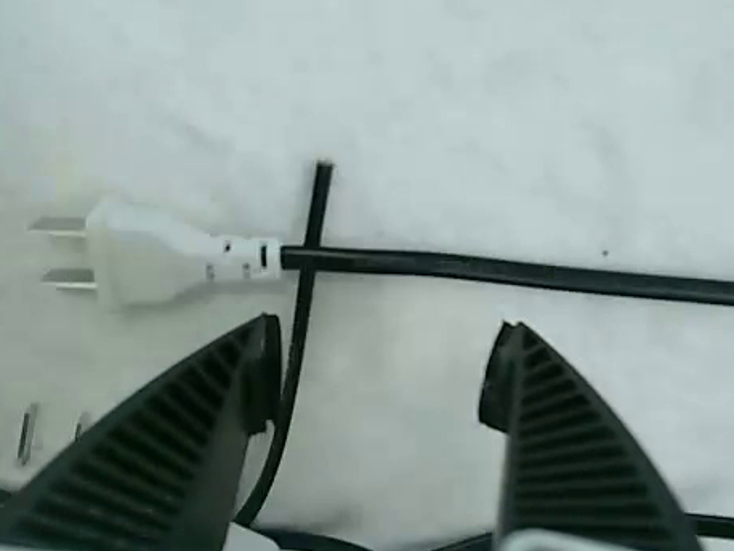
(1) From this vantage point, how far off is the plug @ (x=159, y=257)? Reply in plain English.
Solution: Roughly 155 mm.
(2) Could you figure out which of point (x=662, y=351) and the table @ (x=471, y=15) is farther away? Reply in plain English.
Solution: The more distant is point (x=662, y=351).
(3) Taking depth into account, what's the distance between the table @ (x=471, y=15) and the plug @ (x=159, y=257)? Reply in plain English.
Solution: Roughly 81 mm in a straight line.
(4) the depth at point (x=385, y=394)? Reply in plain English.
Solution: Roughly 169 mm from the viewpoint.
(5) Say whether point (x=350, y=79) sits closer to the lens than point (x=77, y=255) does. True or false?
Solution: true
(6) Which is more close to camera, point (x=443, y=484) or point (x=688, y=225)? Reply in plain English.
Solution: Point (x=688, y=225) is closer.
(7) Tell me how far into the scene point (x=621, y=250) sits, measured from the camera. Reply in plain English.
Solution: 149 mm.
